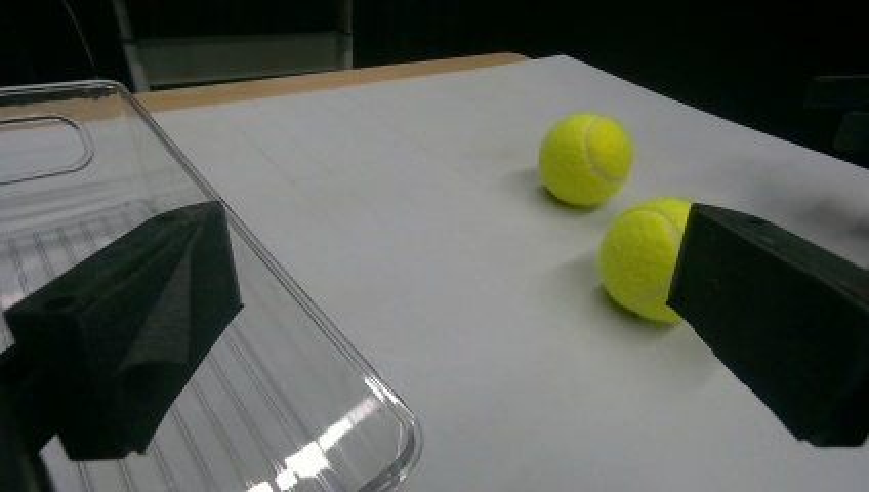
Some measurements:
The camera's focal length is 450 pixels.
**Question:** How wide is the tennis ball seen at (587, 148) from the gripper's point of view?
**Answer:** approx. 2.5 in

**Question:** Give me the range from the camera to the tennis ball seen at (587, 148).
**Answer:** approx. 11.8 in

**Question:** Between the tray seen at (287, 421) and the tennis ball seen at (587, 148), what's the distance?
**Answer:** approx. 9.6 in

